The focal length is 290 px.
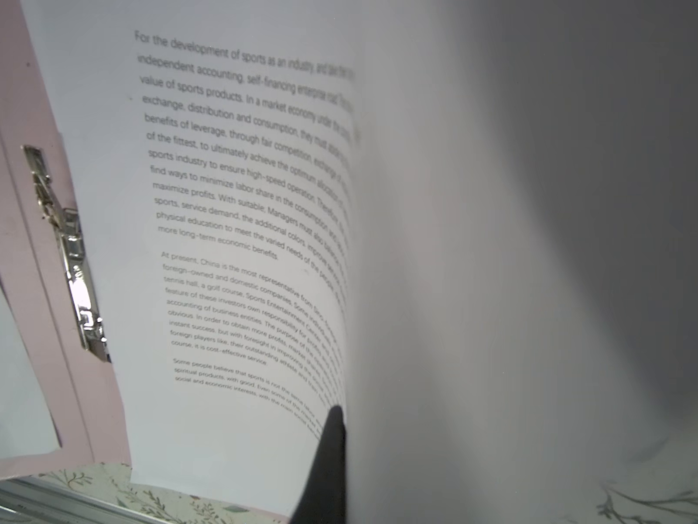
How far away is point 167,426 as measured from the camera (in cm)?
20.6

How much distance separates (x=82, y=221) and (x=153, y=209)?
0.041 m

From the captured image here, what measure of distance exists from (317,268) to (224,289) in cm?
5.1

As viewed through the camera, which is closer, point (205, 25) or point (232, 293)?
point (205, 25)

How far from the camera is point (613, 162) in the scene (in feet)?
0.328

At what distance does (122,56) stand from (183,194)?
51 millimetres

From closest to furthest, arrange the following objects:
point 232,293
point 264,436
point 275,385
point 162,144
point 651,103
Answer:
point 651,103, point 162,144, point 232,293, point 275,385, point 264,436

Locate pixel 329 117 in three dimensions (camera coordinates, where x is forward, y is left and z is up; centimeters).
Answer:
(11.0, 0.7, 5.1)

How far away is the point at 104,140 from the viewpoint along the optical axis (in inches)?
4.94

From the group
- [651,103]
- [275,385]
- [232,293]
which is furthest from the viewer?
[275,385]

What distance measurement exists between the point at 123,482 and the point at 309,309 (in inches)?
10.41

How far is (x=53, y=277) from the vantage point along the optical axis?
0.159 meters

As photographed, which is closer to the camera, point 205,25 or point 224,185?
point 205,25

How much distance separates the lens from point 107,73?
114 mm

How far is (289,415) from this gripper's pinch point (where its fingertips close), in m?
0.102

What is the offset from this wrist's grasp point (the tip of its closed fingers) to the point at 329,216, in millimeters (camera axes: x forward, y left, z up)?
(31, 7, 67)

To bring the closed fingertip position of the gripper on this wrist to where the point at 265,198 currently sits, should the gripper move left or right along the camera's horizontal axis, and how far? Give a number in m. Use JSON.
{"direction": "left", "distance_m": 0.035}

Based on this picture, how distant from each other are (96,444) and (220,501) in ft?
0.340

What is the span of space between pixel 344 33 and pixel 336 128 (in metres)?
0.028

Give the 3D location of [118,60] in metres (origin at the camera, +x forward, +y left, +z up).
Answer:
(0.112, 0.089, 0.073)

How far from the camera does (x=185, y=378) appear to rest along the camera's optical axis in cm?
18.0

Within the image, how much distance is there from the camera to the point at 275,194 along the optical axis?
0.125m

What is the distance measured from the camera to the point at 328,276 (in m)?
0.139

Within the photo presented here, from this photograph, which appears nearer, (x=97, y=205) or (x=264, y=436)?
(x=97, y=205)

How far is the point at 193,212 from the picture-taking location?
134mm

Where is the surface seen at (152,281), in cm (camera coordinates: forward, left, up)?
(15.4, 10.3, -0.9)

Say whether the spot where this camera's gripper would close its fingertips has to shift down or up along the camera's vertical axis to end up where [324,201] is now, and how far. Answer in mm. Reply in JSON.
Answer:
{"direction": "up", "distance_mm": 72}
